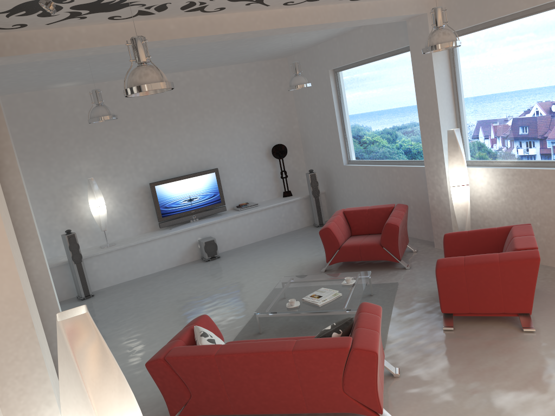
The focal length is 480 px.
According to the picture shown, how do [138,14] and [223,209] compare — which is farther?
[223,209]

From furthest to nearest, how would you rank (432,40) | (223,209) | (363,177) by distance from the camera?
(223,209) > (363,177) > (432,40)

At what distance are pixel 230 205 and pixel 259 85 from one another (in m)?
2.54

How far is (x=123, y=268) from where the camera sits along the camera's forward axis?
848 cm

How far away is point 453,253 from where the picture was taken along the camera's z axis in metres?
5.48

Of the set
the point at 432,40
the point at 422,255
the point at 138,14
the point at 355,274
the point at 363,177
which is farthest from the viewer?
the point at 363,177

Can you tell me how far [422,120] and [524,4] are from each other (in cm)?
194

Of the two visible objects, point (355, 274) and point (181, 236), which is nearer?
point (355, 274)

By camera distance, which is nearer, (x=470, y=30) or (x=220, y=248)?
(x=470, y=30)

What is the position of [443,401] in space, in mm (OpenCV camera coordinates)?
(1281, 1494, 3705)

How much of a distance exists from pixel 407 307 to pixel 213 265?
13.2 ft

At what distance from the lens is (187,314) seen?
21.2ft

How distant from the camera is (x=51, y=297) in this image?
459 centimetres

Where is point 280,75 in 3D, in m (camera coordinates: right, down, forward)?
(0.06, -2.81, 10.13)

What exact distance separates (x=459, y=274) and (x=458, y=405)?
138cm

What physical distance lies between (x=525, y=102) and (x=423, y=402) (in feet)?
12.6

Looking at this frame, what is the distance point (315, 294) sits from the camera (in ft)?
17.9

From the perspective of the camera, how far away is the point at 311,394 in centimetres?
352

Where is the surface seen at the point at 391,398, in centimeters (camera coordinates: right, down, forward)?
(91, 153, 386)

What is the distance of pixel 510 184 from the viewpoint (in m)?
6.03

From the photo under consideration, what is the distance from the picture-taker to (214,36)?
5.15 m

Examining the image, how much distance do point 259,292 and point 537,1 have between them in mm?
4836

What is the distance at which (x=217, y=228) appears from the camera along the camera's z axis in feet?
30.1
